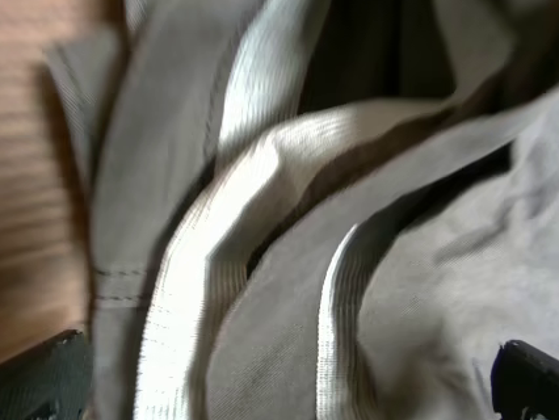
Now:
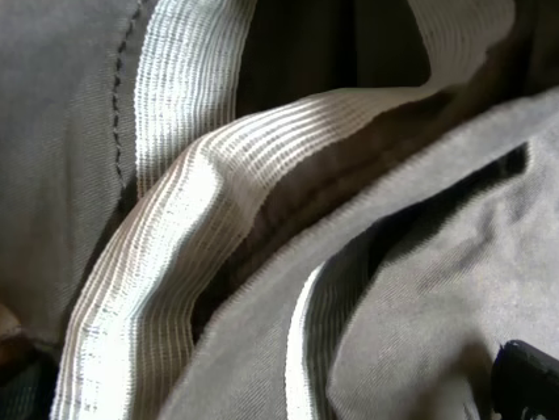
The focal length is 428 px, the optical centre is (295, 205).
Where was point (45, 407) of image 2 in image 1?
on the gripper
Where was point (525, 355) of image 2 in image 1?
on the gripper
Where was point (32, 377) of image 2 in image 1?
on the gripper
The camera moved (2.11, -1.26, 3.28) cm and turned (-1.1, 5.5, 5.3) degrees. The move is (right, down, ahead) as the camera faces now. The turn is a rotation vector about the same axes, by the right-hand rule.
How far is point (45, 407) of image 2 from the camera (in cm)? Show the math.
In image 1: it moves with the camera, so can't triangulate
Estimated depth ≈ 7.9 cm
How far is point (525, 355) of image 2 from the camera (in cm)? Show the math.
In image 1: it moves with the camera, so can't triangulate
Estimated depth ≈ 8.5 cm
